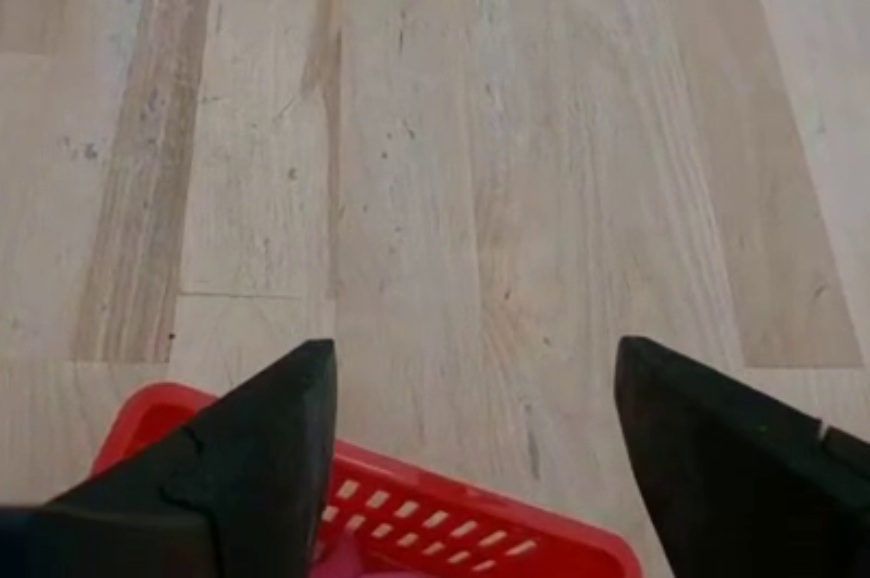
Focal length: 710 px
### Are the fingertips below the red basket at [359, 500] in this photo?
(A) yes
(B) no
B

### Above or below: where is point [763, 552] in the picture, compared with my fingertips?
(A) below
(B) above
A

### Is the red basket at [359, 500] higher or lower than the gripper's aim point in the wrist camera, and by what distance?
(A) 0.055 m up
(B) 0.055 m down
B

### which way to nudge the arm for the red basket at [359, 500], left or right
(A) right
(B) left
B

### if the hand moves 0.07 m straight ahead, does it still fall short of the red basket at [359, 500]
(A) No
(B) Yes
A

